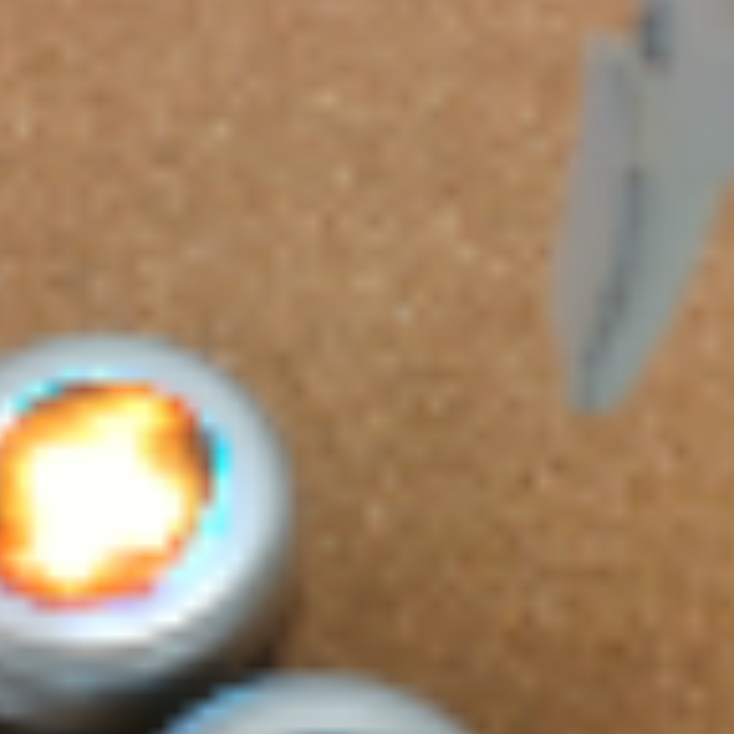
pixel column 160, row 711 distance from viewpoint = 0.26 m
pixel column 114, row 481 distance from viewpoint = 0.26 m
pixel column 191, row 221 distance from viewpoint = 0.35 m
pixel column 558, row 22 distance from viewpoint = 0.39 m
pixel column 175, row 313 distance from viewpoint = 0.33 m
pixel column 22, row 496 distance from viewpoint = 0.26 m
